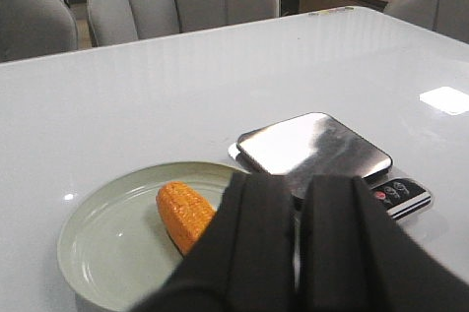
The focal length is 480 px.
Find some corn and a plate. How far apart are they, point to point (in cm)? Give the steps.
Corn: at (186, 212), depth ≈ 43.0 cm
Plate: at (116, 253), depth ≈ 43.0 cm
Offset in the image plane ≈ 7.1 cm
Depth offset = 43.0 - 43.0 = 0.0 cm
Total distance = sqrt(offset in the image plane^2 + depth offset^2) = sqrt(7.1^2 + 0.0^2) = 7.1 cm
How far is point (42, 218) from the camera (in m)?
0.476
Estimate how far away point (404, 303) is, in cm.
6.6
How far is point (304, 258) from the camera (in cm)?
8.9
